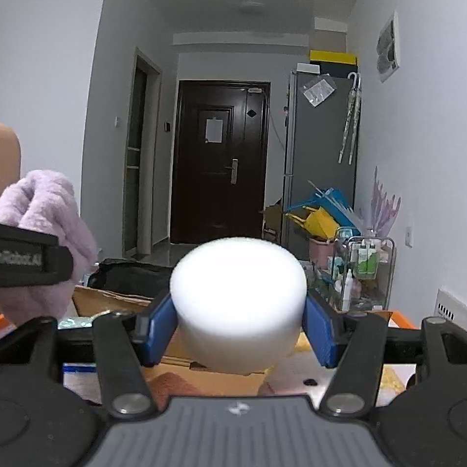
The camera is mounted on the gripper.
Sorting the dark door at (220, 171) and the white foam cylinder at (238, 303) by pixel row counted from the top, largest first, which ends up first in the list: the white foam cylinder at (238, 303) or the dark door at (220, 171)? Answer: the white foam cylinder
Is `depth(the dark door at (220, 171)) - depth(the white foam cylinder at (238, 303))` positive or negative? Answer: positive
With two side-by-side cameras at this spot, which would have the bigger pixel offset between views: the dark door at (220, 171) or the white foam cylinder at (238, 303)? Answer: the white foam cylinder
